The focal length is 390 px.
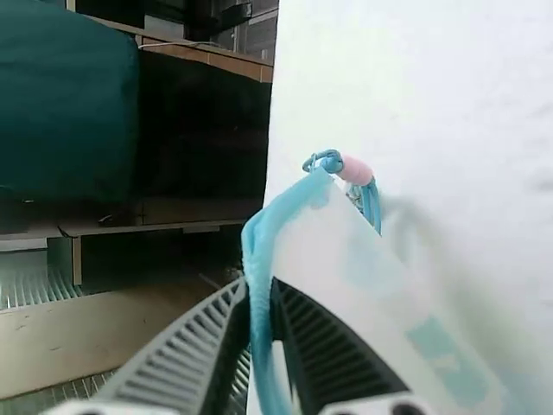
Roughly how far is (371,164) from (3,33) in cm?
75.9

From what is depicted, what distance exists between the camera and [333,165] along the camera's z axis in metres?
0.265

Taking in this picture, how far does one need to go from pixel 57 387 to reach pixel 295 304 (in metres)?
0.903

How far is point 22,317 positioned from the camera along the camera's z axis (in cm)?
103.4

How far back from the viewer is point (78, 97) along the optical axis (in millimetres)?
810

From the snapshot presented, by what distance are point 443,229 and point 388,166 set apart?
2.54 inches

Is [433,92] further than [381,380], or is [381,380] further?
[433,92]

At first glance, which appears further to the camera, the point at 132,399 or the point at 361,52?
the point at 361,52

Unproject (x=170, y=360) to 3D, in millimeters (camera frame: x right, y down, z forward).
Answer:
(-25, 36, 94)

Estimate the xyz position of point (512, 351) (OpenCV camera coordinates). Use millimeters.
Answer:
(141, 86, 233)

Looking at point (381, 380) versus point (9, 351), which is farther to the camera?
point (9, 351)

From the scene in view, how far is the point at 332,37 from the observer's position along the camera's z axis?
1.125 ft

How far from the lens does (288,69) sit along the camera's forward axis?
1.294 feet

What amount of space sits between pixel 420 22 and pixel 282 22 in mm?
165

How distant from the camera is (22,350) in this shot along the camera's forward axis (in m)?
0.913

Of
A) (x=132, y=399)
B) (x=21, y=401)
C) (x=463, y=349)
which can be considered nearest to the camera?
(x=132, y=399)

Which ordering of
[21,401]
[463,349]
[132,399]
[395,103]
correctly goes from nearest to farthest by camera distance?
[132,399] → [463,349] → [395,103] → [21,401]

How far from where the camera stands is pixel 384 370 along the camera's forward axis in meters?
0.091

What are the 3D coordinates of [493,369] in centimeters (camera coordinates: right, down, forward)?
(13.3, 9.9, 24.0)

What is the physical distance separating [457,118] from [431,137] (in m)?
0.021

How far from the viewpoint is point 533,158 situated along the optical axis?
8.67 inches

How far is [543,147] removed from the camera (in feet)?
0.709

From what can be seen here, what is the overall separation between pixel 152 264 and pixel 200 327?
142.7cm
